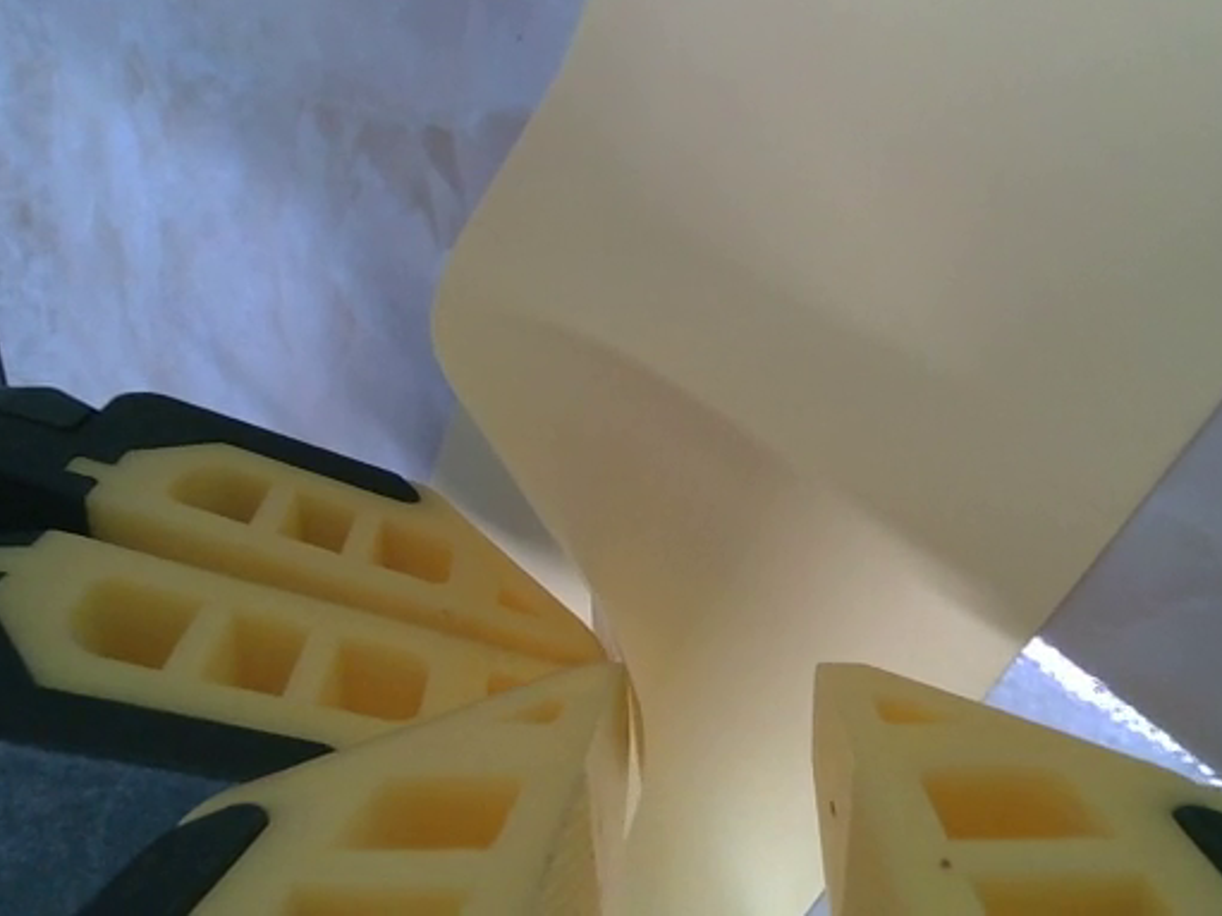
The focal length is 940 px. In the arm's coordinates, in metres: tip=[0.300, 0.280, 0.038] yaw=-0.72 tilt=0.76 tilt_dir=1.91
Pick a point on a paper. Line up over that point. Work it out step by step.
Paper: at (986, 92)
Going straight down, the gripper lands at: (863, 624)
Error right in the image ≈ 0.015 m
Error up in the image ≈ 0.061 m
Image right, in the arm's axes = (cos(yaw), sin(yaw)) = (cos(-0.72), sin(-0.72)) = (0.752, -0.659)
Image up, in the arm's axes = (-sin(yaw), cos(yaw)) = (0.659, 0.752)
Move = error right · image right + error up · image up = 0.015 · (0.752, -0.659) + 0.061 · (0.659, 0.752) = (0.051, 0.036) m
Target = tip + move = (0.300, 0.280) + (0.051, 0.036) = (0.351, 0.316) m
Distance to move = √(0.051² + 0.036²) = 0.062 m
Lined up already (within 0.02 m)? 0.062 ≥ 0.02, so no
